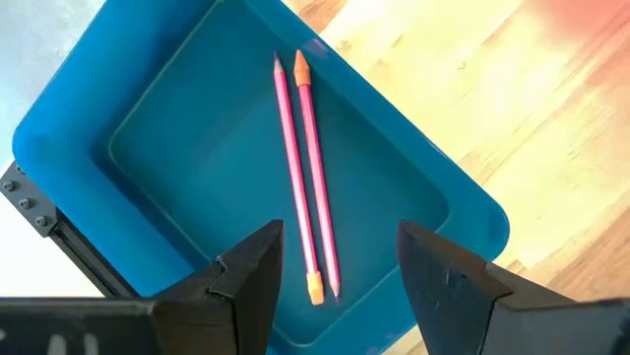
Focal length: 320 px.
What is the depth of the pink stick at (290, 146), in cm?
23.7
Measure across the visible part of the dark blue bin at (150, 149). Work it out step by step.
Real size: about 25.5 cm
Opposite edges: (86, 32), (406, 330)
Apparent size = sqrt((406 - 86)^2 + (330 - 32)^2) = 437 px
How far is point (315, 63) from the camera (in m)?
0.226
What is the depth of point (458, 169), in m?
0.162
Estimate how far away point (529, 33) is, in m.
0.209
